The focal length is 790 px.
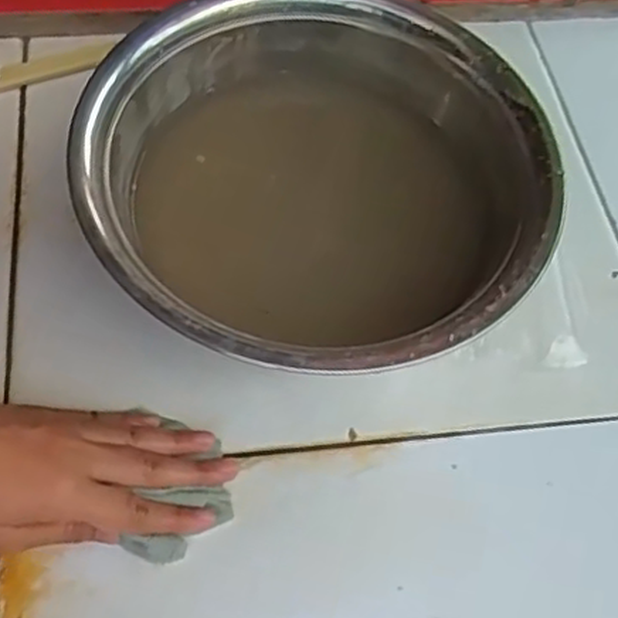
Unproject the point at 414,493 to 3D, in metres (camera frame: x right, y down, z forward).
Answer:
(0.058, 0.102, 0.452)

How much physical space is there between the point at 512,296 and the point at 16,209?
1.037 ft

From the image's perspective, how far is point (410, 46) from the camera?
0.502 m

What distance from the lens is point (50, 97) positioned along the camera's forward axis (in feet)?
1.829

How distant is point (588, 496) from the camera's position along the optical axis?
0.457 meters

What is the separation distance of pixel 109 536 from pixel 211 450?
70mm

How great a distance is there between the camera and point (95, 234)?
399 mm

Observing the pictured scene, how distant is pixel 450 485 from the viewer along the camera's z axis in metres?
0.457

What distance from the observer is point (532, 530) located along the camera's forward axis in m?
0.445

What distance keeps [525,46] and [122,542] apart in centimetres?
48.4

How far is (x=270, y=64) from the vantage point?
0.524 metres

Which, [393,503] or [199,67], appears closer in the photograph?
[393,503]

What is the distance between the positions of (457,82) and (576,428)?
22.1cm

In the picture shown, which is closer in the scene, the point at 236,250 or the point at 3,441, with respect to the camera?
the point at 3,441

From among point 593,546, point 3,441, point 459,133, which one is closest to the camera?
point 3,441

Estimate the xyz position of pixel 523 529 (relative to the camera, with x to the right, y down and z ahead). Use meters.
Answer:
(0.116, 0.118, 0.444)

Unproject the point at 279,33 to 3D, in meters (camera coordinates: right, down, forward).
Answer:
(-0.019, -0.184, 0.517)

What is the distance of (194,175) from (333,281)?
123mm

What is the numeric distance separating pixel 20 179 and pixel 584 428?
1.273ft

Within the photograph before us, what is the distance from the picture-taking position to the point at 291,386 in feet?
1.565

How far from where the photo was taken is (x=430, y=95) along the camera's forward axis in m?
0.505

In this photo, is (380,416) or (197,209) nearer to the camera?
(380,416)

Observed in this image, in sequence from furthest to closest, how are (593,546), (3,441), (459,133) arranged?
(459,133) > (593,546) > (3,441)
